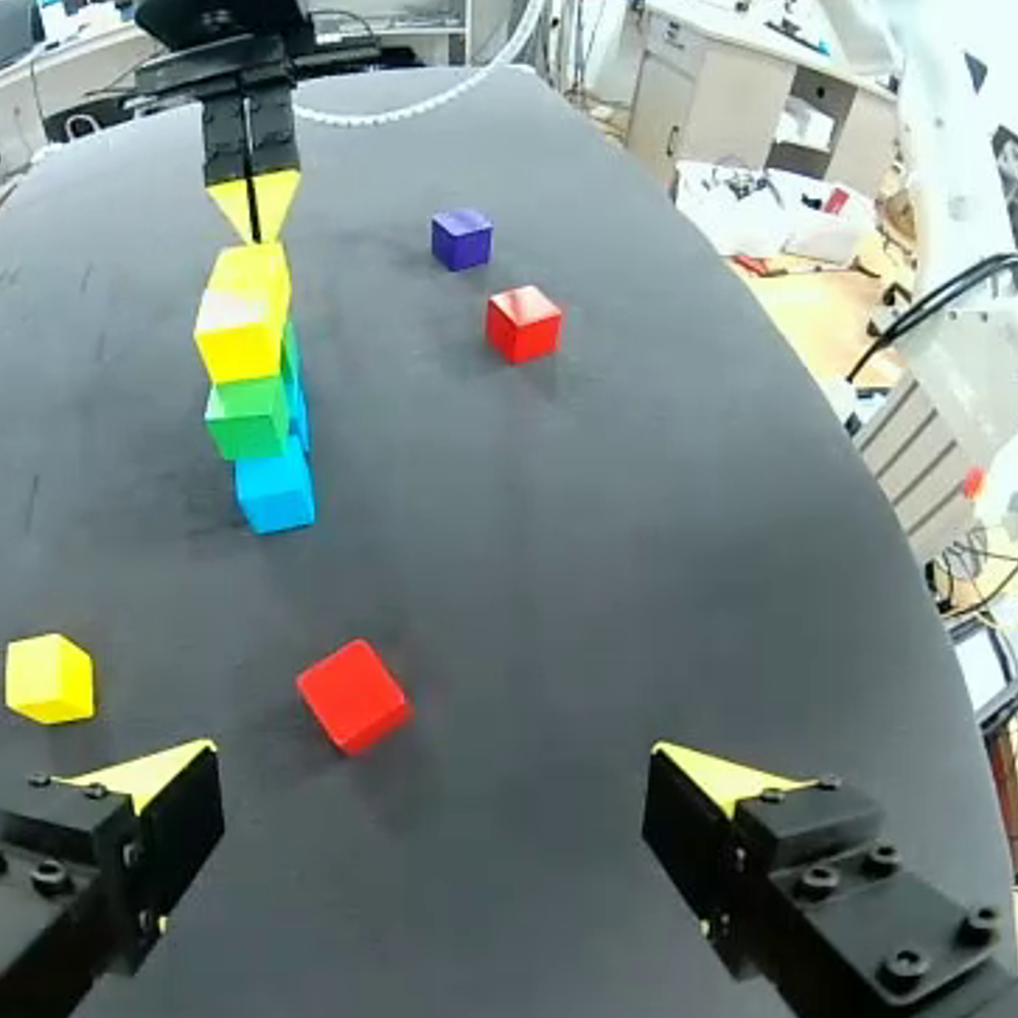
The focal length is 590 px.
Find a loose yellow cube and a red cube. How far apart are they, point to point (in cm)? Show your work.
Loose yellow cube: pixel (54, 677), depth ≈ 20.3 cm
Red cube: pixel (354, 688), depth ≈ 20.6 cm
Difference across the image ≈ 12.8 cm
Depth difference = 20.6 - 20.3 = 0.3 cm
Distance = sqrt(difference across the image^2 + depth difference^2) = sqrt(12.8^2 + 0.3^2) = 12.8 cm
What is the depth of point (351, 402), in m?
0.31
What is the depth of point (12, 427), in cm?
30.7
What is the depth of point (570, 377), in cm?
32.1
